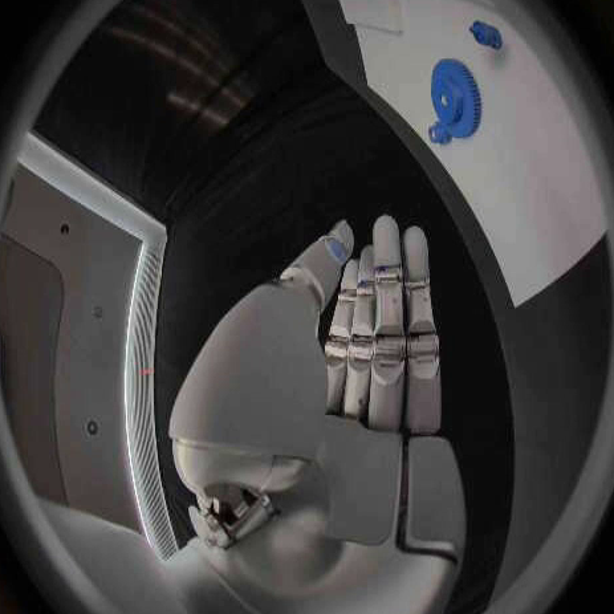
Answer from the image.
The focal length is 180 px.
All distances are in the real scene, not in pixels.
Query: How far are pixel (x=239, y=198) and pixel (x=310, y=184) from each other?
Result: I'd say 0.482 meters.
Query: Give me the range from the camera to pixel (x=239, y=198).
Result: The camera is 0.982 meters from pixel (x=239, y=198).
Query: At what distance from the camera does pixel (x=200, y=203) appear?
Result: Pixel (x=200, y=203) sits about 1.196 meters away.
